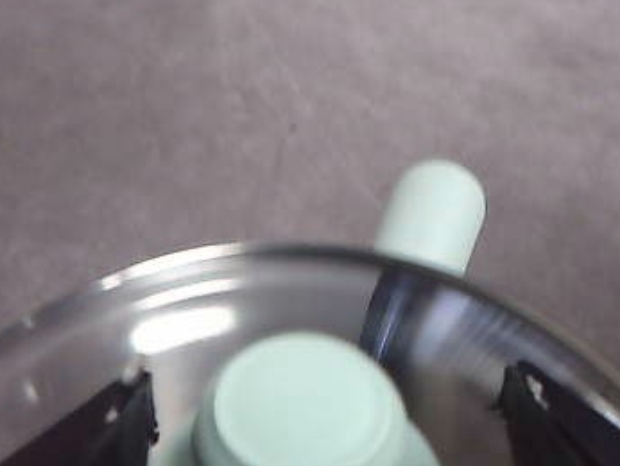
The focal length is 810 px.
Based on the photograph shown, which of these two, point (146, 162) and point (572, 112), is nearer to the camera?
point (146, 162)

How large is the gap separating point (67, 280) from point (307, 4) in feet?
1.091

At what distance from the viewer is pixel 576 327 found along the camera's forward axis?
0.387m

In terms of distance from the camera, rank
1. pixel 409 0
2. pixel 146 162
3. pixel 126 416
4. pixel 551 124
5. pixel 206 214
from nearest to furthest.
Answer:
pixel 126 416, pixel 206 214, pixel 146 162, pixel 551 124, pixel 409 0

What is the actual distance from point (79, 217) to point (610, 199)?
29.4 cm

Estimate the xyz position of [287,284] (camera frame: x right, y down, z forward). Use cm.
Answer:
(-0.6, 1.3, 21.0)

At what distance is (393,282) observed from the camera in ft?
0.683

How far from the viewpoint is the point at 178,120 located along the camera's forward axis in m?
0.507

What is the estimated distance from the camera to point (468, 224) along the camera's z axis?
10.08 inches

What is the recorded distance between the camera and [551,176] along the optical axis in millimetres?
476

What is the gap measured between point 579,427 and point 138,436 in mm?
59

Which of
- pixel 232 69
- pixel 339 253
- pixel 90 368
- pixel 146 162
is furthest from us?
pixel 232 69

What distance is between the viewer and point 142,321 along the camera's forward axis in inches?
7.74

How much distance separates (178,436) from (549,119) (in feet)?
1.441

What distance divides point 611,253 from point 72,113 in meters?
0.328

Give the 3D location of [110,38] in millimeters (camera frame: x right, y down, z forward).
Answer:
(-143, -140, 582)

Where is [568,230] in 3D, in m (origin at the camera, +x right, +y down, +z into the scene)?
(0.141, -0.002, 0.439)

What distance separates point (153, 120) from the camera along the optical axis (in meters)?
0.506

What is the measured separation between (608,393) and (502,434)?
37 mm

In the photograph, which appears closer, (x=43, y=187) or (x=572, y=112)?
(x=43, y=187)

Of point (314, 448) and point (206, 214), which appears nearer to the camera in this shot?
point (314, 448)

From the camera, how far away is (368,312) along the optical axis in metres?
0.209

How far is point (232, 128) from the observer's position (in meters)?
0.503
